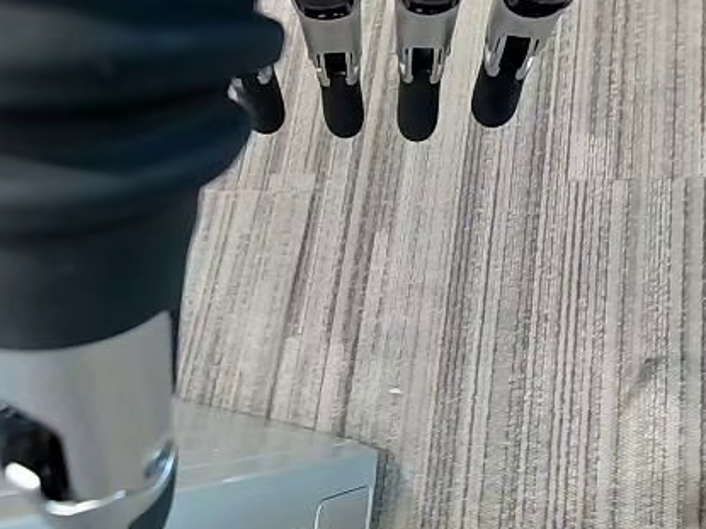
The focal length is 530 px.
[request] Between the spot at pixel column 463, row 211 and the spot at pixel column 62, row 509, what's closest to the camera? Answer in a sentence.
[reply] Looking at the spot at pixel column 463, row 211 and the spot at pixel column 62, row 509, what sits nearer the lens is the spot at pixel column 62, row 509.
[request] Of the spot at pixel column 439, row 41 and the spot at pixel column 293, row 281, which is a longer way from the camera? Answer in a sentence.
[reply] Between the spot at pixel column 293, row 281 and the spot at pixel column 439, row 41, the one that lies farther from the camera is the spot at pixel column 293, row 281.
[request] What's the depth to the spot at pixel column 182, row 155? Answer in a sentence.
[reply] From where the picture was taken, the spot at pixel column 182, row 155 is about 6.1cm away.
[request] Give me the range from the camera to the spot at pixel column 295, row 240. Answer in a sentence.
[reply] The camera depth at the spot at pixel column 295, row 240 is 67.1cm.
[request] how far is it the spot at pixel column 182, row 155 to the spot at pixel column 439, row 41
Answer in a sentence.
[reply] The actual distance between the spot at pixel column 182, row 155 and the spot at pixel column 439, row 41 is close to 11.1cm.
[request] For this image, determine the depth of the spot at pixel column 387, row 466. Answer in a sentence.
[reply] The spot at pixel column 387, row 466 is at a depth of 55.3cm.
